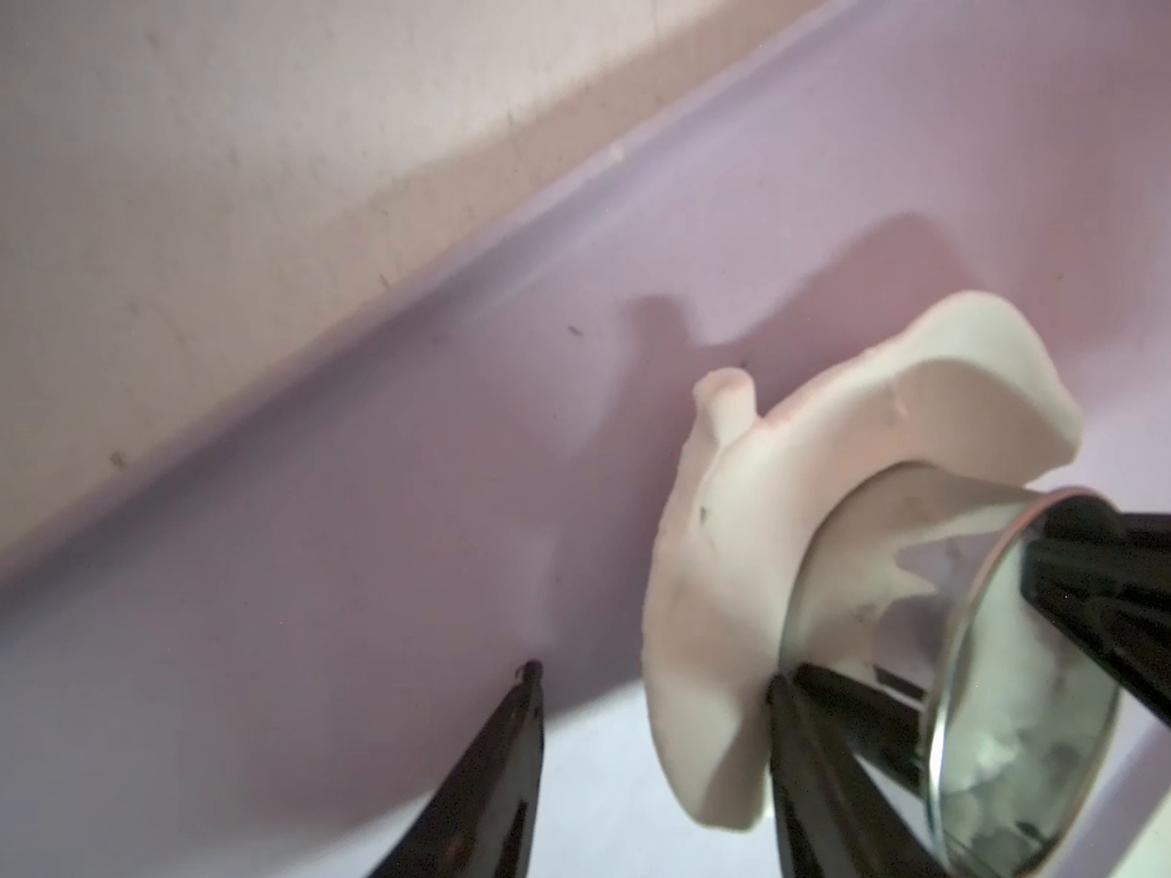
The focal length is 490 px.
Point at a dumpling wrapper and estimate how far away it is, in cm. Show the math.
Position in the image: (726, 559)
Edge pixels: (647, 694), (994, 295)
Size in pixels = sqrt((994 - 647)**2 + (694 - 295)**2) = 529 px
Real size ~ 9.5 cm
Depth = focal length * real size / size in pixels = 490 * 9.5 / 529 = 8.8 cm
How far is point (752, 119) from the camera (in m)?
0.092
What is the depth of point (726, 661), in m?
0.092
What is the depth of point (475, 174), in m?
0.079
